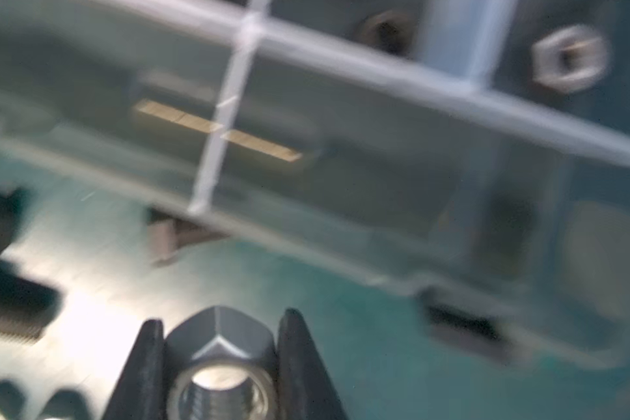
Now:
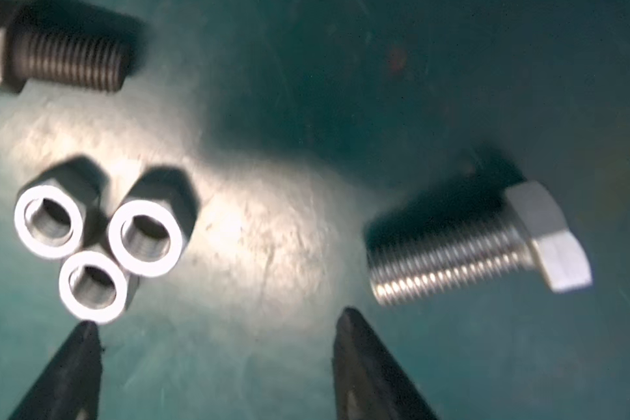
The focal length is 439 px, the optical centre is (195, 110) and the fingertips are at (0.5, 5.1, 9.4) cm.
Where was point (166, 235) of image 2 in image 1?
out of view
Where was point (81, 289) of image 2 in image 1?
out of view
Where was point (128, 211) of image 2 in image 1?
out of view
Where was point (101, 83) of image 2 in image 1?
[30, 334]
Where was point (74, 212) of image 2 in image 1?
out of view
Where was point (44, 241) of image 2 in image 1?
out of view
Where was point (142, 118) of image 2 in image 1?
[55, 354]
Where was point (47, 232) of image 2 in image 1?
out of view
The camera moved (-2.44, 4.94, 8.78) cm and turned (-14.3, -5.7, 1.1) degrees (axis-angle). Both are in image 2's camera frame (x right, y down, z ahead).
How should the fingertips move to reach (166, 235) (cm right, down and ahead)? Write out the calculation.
In image 1: out of view, so can't triangulate
Estimated depth ≈ 13.7 cm
Right of the camera ≈ -0.9 cm
Down from the camera ≈ 3.6 cm
From the fingertips = (right, down, depth) − fingertips = (-0.9, 3.6, 13.7) − (0.5, 5.1, 9.4) = (-1.4, -1.5, 4.3) cm
Between the fingers? no
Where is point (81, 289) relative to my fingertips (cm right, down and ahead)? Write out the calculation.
In image 1: out of view, so can't triangulate
Estimated depth ≈ 14.4 cm
Right of the camera ≈ -3.7 cm
Down from the camera ≈ 5.5 cm
From the fingertips = (right, down, depth) − fingertips = (-3.7, 5.5, 14.4) − (0.5, 5.1, 9.4) = (-4.2, 0.4, 5.0) cm
Between the fingers? no
